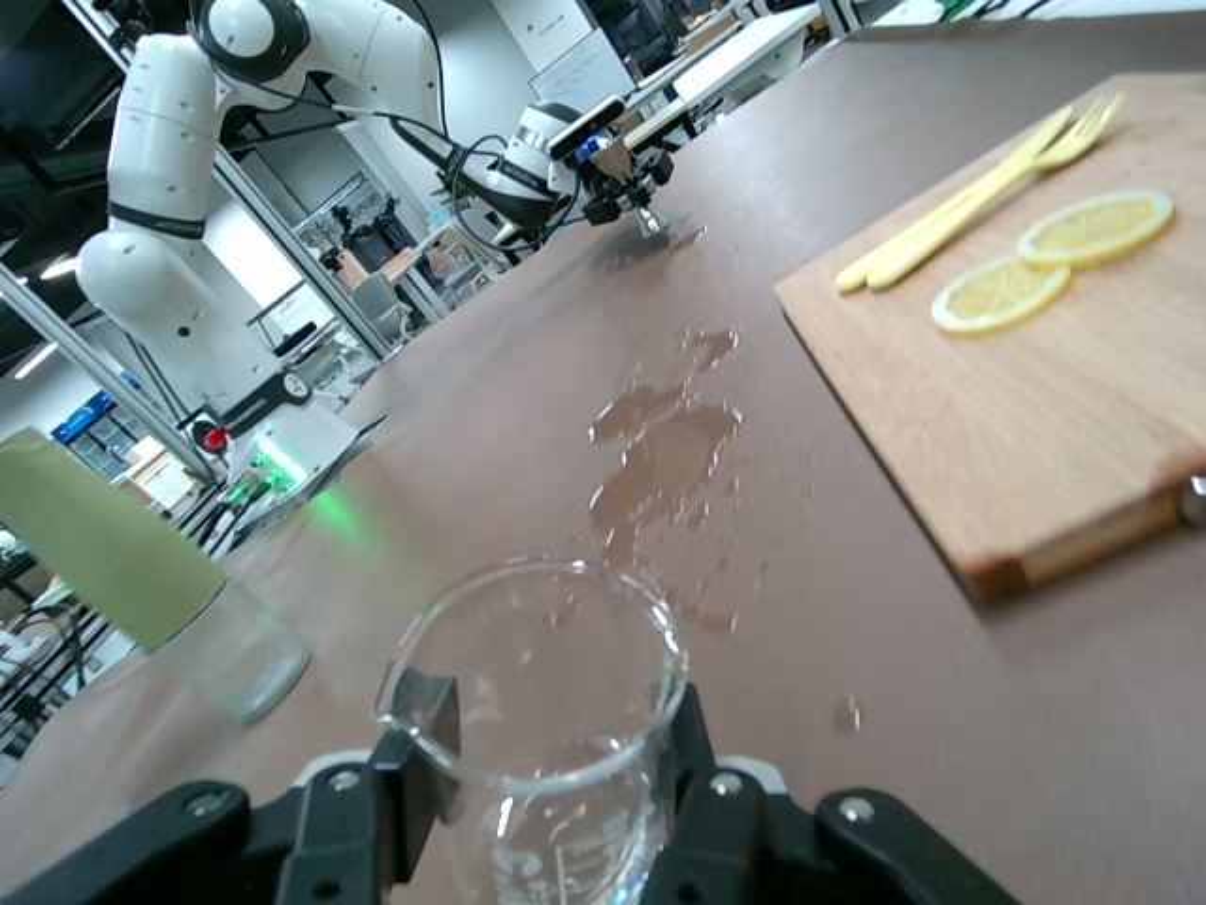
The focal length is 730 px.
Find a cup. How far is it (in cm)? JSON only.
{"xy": [562, 655], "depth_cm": 15.9}
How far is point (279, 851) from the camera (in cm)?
10.6
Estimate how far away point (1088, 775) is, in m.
0.17
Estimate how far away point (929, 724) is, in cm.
21.0
